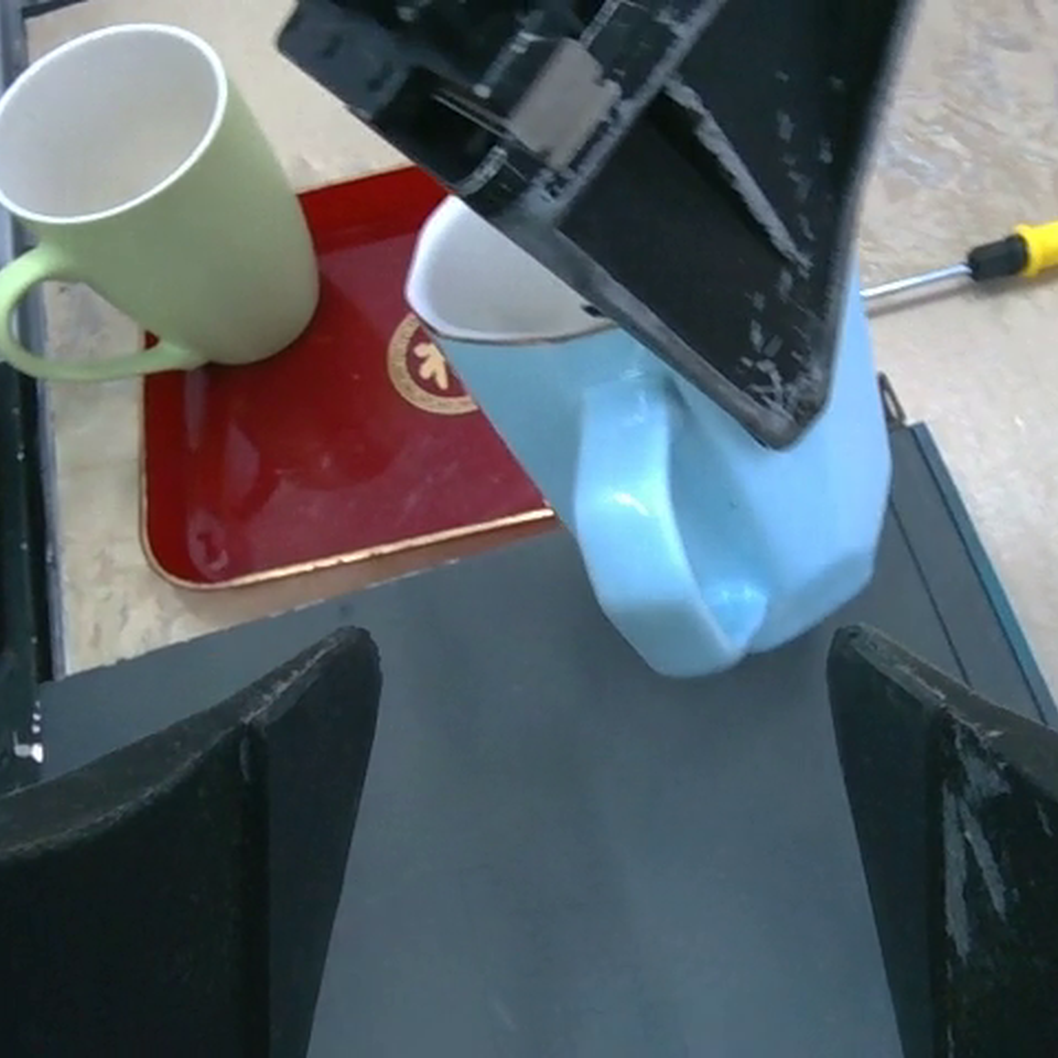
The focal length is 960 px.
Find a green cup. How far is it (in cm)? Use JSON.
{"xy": [131, 166], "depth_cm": 33.5}
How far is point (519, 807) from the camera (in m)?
0.269
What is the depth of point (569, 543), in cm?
29.6
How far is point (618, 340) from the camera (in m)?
0.153
